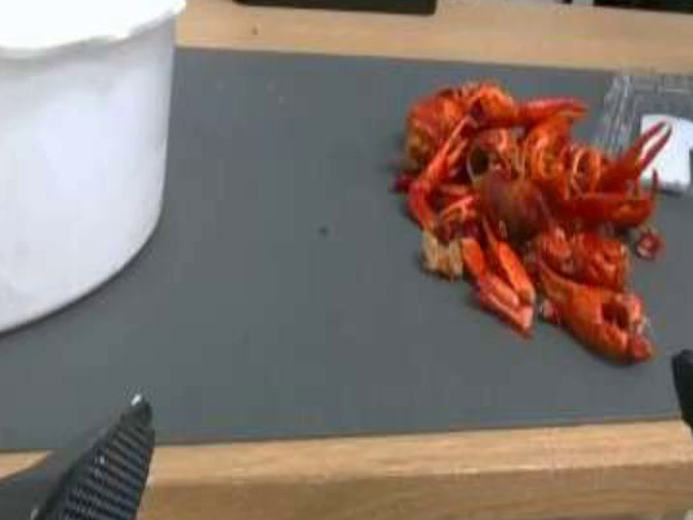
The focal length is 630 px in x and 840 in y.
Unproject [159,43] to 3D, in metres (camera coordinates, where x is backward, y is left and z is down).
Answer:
(-0.263, 0.076, -0.065)

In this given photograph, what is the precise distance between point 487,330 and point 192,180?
0.589 feet

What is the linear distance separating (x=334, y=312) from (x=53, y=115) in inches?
4.88

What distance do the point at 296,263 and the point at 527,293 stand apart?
10.8cm

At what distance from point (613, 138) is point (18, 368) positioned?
0.406 meters

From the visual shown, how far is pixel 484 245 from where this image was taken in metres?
0.320

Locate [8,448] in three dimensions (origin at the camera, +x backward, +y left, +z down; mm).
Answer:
(-206, 112, 47)

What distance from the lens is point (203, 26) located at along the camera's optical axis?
598mm

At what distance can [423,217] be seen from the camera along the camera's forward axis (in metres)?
0.340

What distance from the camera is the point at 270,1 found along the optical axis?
67.8 cm

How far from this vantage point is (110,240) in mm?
269

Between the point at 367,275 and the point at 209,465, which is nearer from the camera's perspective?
the point at 209,465

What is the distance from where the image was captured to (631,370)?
26.5cm

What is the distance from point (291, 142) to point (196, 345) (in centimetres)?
17.7

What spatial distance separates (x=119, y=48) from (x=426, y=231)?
0.501 ft

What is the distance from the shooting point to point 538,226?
31.3 cm

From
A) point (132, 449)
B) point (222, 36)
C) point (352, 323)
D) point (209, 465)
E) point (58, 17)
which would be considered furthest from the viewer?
point (222, 36)

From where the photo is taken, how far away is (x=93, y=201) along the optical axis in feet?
0.827

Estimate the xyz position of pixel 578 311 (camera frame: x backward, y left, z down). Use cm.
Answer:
(-27.7, -10.3, 1.7)

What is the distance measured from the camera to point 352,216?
345mm

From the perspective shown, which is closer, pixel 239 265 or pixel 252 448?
pixel 252 448

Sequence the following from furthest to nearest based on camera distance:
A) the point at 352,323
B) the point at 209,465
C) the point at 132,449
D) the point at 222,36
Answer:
1. the point at 222,36
2. the point at 352,323
3. the point at 209,465
4. the point at 132,449
